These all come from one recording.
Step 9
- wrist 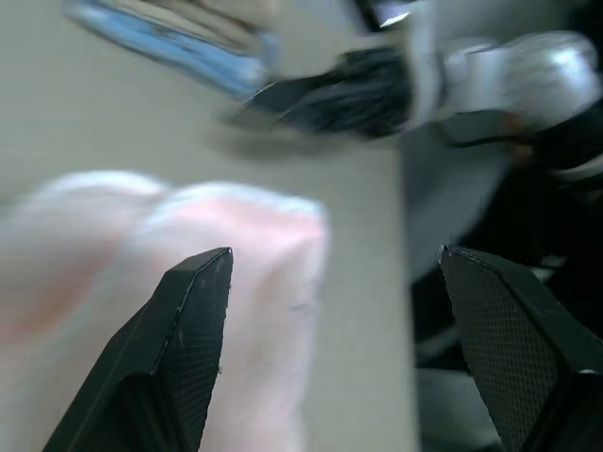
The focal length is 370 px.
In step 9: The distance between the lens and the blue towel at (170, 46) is thirty-two centimetres.
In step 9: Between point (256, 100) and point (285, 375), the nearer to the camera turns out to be point (285, 375).
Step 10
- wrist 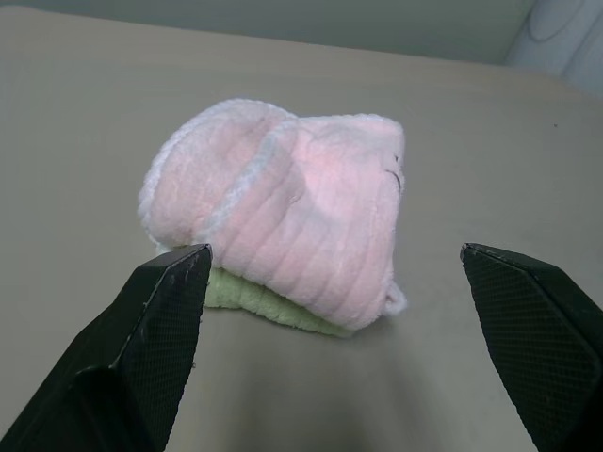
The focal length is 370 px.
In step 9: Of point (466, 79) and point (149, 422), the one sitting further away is point (466, 79).
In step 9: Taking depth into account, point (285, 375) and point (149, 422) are fourteen centimetres apart.
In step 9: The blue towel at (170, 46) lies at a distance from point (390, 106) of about twenty centimetres.
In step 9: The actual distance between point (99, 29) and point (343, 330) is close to thirty-two centimetres.
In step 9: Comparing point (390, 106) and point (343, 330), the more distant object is point (390, 106).
